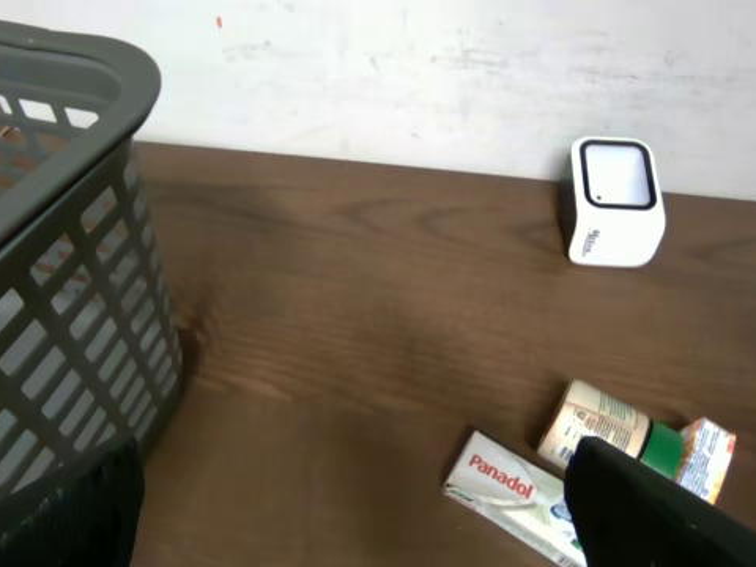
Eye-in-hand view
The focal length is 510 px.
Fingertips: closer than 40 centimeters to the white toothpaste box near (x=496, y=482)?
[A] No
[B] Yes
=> [B] Yes
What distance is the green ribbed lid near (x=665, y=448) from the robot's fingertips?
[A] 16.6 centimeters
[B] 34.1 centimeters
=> [B] 34.1 centimeters
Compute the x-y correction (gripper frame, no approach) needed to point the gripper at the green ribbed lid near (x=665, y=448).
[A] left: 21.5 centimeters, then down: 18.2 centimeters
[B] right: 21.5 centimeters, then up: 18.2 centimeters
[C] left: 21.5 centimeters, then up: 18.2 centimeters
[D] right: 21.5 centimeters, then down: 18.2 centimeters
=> [D] right: 21.5 centimeters, then down: 18.2 centimeters
